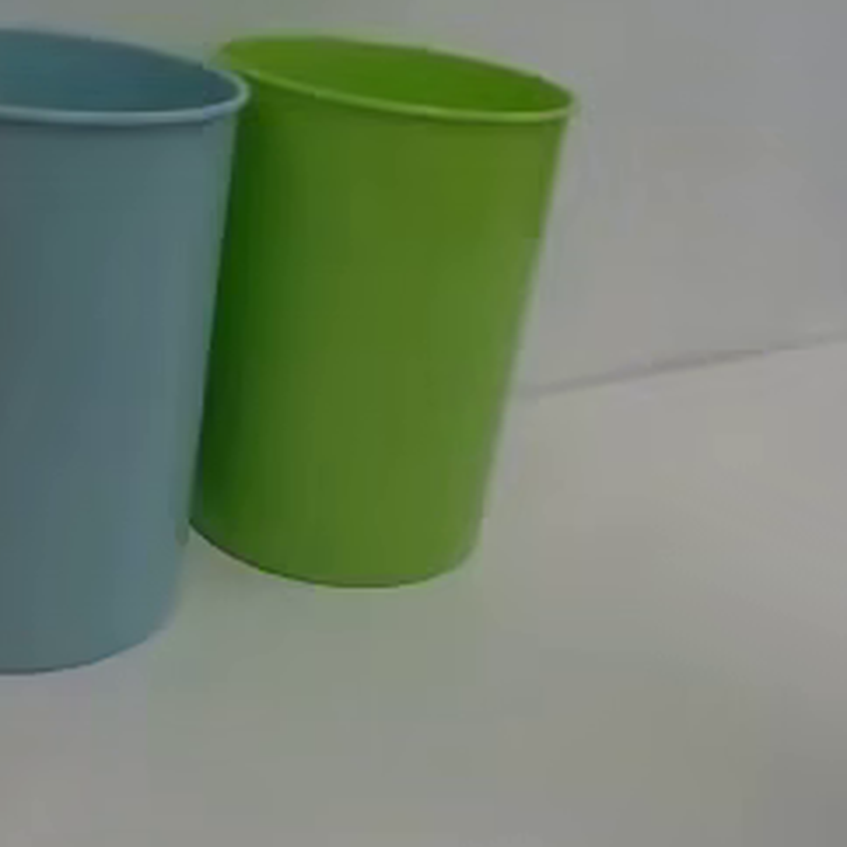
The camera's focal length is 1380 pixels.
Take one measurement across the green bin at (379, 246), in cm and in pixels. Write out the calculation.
Physical size ≈ 26.0 cm
Edge pixels: (287, 575), (402, 49)
Apparent size = √((402 - 287)² + (575 - 49)²) = 538 px
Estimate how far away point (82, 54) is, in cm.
57.8
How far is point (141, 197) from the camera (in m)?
0.473
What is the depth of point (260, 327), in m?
0.592
